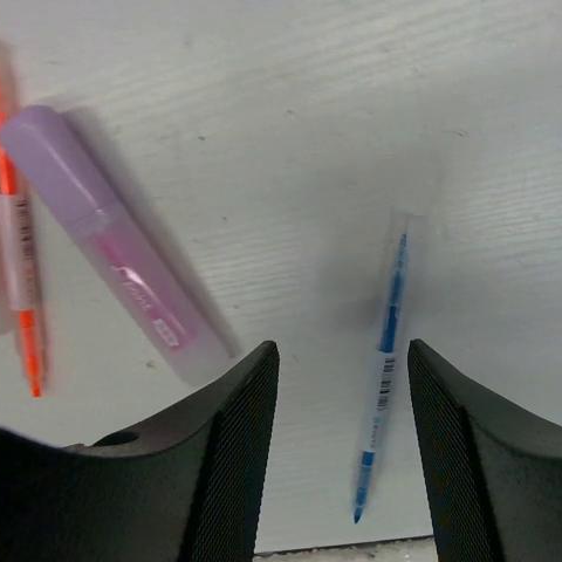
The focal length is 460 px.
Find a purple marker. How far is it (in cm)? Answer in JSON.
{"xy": [38, 139], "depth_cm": 15.6}
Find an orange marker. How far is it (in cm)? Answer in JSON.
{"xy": [14, 217], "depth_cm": 17.7}
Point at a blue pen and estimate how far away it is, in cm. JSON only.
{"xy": [386, 350], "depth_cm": 18.9}
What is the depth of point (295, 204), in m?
0.17
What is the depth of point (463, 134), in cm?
15.9
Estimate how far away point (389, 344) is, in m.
0.19
